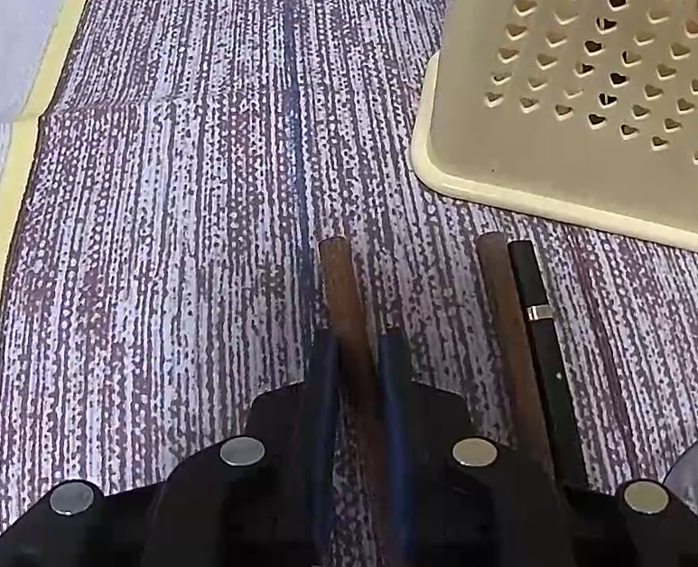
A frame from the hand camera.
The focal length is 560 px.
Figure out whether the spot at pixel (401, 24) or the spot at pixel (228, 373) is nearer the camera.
spot at pixel (228, 373)
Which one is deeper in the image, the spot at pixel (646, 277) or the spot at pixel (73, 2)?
spot at pixel (73, 2)
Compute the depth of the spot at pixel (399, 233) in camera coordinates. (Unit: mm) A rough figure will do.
148
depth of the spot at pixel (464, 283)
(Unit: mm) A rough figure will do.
143
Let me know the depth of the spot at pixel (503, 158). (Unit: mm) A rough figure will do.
139
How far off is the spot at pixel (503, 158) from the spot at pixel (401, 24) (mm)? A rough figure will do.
79
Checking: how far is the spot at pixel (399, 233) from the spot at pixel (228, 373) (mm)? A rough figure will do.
58
